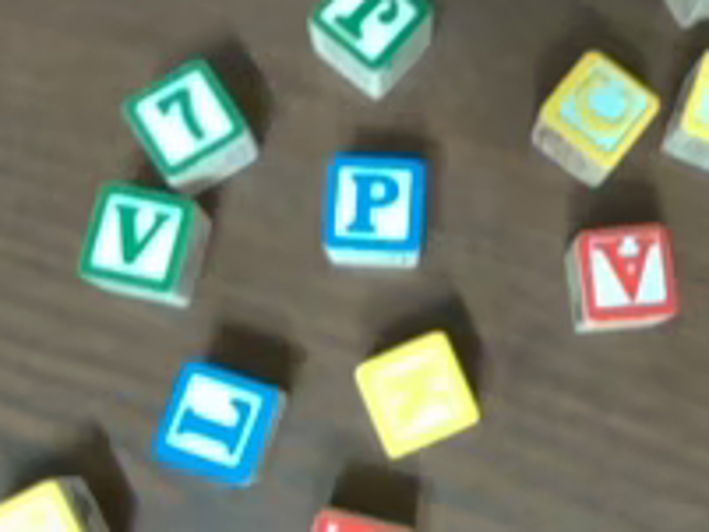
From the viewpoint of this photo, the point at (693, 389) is 377 mm away.
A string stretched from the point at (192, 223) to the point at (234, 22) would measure 83 mm.
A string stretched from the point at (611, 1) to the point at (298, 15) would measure 111 mm.
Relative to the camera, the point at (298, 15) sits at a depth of 404 mm.
